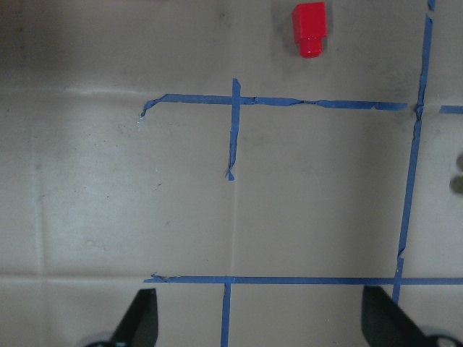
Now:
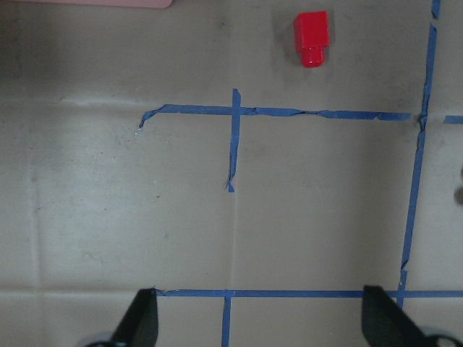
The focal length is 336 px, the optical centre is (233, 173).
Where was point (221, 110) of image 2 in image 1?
[221, 100]
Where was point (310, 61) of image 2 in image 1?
[309, 51]
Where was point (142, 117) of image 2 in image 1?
[144, 106]
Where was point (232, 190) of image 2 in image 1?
[232, 178]
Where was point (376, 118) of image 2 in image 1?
[373, 107]
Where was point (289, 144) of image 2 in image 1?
[288, 133]
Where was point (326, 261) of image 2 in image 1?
[324, 248]
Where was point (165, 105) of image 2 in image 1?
[166, 94]
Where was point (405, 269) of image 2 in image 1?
[402, 256]
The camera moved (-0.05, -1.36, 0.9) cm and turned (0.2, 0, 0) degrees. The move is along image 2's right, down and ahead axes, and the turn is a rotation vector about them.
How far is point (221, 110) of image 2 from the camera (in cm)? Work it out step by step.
Same point in image 1: (221, 100)
Lens distortion: small
With the camera's turn undone = (221, 100) rotated by (-0.2, 0, 0) degrees = (221, 101)
Parallax in y = 101 - 110 = -9 px, too small to triangulate
Depth by eye ≈ 41.2 cm
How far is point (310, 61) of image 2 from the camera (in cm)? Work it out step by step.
Same point in image 1: (309, 51)
Lens distortion: small
With the camera's turn undone = (309, 51) rotated by (-0.2, 0, 0) degrees = (309, 52)
Parallax in y = 52 - 61 = -9 px, too small to triangulate
Depth by eye ≈ 38.6 cm
